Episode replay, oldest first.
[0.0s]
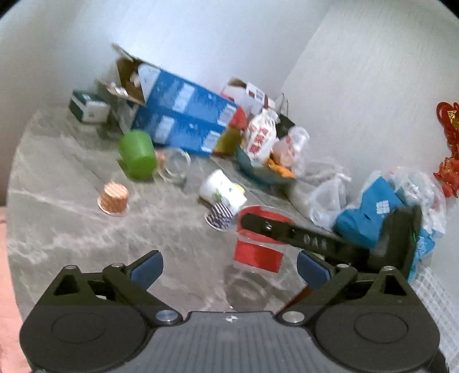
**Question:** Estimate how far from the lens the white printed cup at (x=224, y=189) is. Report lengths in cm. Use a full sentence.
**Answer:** Looking through the camera, the white printed cup at (x=224, y=189) is about 40.9 centimetres away.

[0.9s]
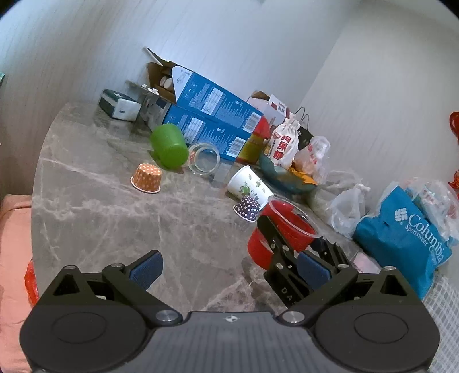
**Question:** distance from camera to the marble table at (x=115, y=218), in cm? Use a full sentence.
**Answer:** The marble table at (x=115, y=218) sits 21.4 centimetres from the camera.

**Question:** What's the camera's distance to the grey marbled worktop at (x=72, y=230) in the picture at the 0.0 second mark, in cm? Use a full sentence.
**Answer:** The camera depth at the grey marbled worktop at (x=72, y=230) in the picture at the 0.0 second mark is 21.1 centimetres.

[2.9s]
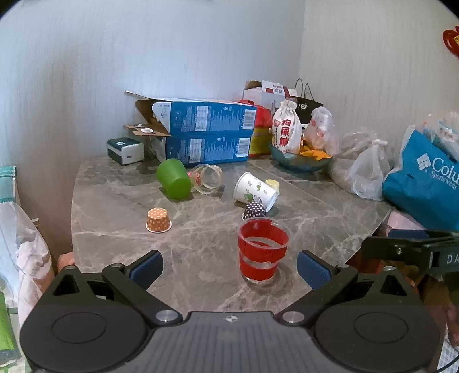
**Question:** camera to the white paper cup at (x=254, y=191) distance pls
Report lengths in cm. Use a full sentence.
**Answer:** From where the picture was taken, the white paper cup at (x=254, y=191) is about 44.6 centimetres away.

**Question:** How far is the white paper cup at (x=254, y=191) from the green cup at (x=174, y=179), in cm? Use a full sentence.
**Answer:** Going straight from the white paper cup at (x=254, y=191) to the green cup at (x=174, y=179) covers 17.3 centimetres.

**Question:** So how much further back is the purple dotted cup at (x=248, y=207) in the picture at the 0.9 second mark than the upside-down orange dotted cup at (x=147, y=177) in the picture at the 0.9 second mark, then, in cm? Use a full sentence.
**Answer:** The front-to-back separation from the upside-down orange dotted cup at (x=147, y=177) in the picture at the 0.9 second mark back to the purple dotted cup at (x=248, y=207) in the picture at the 0.9 second mark is 9.6 centimetres.

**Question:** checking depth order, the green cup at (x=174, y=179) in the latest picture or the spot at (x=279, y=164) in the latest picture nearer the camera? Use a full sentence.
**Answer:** When the green cup at (x=174, y=179) in the latest picture and the spot at (x=279, y=164) in the latest picture are compared by distance to the camera, the closer is the green cup at (x=174, y=179) in the latest picture.

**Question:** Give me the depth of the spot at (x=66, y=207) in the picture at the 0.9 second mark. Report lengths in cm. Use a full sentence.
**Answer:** Measured from the camera, the spot at (x=66, y=207) in the picture at the 0.9 second mark is 18.2 centimetres away.

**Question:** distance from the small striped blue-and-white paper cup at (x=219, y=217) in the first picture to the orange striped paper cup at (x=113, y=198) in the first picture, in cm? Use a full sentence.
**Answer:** The Euclidean distance from the small striped blue-and-white paper cup at (x=219, y=217) in the first picture to the orange striped paper cup at (x=113, y=198) in the first picture measures 18.4 centimetres.

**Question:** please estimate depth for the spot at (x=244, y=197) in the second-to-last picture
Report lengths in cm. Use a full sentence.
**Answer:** By my estimate, the spot at (x=244, y=197) in the second-to-last picture is 39.1 centimetres from the camera.

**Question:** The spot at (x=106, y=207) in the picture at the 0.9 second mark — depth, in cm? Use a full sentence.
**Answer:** From the lens, the spot at (x=106, y=207) in the picture at the 0.9 second mark is about 22.0 centimetres away.

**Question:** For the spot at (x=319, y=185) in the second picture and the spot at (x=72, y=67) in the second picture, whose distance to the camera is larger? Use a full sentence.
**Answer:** Of the spot at (x=319, y=185) in the second picture and the spot at (x=72, y=67) in the second picture, the one sitting further away is the spot at (x=319, y=185) in the second picture.

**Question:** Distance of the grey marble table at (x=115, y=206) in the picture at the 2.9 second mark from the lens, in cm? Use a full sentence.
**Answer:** The grey marble table at (x=115, y=206) in the picture at the 2.9 second mark appears at a camera distance of 41.8 centimetres.

